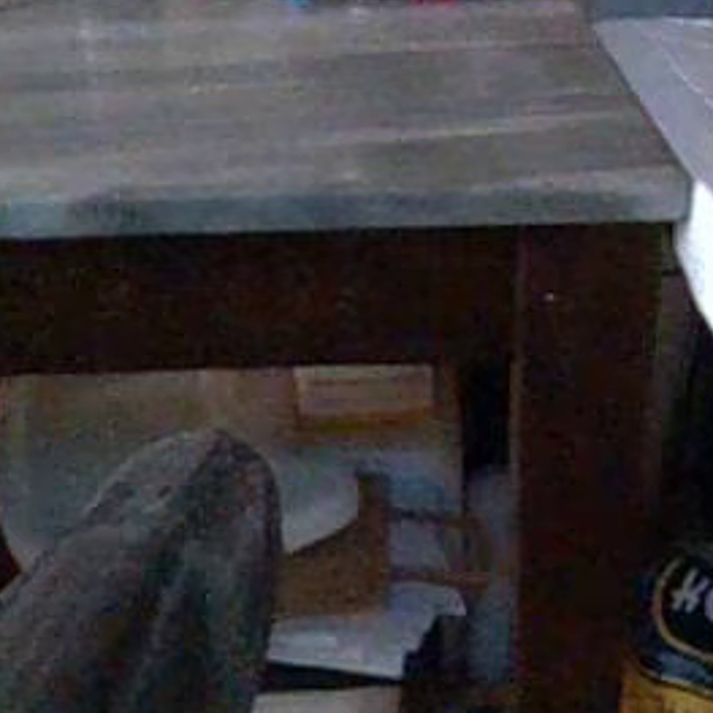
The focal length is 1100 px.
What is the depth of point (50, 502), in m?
0.897
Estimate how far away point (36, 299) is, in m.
0.448
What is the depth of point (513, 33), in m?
0.667
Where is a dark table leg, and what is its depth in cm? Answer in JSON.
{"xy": [586, 280], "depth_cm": 46.2}
